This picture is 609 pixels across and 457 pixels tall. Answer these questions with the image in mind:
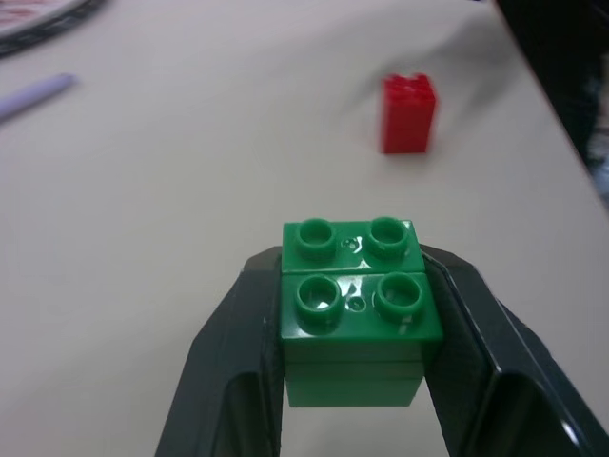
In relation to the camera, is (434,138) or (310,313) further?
(434,138)

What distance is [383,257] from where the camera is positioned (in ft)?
0.28

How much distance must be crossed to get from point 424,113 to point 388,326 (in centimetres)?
18.0

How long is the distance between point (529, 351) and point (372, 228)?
4.0 centimetres

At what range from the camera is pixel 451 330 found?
69 millimetres

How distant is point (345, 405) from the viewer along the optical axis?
0.09m

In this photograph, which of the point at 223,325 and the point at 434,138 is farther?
the point at 434,138

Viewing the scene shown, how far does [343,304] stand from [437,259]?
2.4 cm

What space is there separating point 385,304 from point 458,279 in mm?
16

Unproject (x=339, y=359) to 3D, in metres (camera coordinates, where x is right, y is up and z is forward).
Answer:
(0.007, -0.027, 0.077)

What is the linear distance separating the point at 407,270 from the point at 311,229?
0.078ft

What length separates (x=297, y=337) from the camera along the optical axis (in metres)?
0.07

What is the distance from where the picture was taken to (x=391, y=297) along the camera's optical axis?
0.08m

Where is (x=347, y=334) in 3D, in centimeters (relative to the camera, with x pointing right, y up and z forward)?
(0.8, -2.0, 7.2)

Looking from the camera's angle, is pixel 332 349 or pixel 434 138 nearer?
pixel 332 349

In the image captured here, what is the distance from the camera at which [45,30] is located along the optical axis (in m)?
0.42

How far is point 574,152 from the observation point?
9.07 inches

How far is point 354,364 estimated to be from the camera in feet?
0.26

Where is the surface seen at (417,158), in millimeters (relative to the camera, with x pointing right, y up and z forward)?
(71, 45, 235)

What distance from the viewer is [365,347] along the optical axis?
7.3 centimetres

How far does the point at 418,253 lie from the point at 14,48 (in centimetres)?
52.2
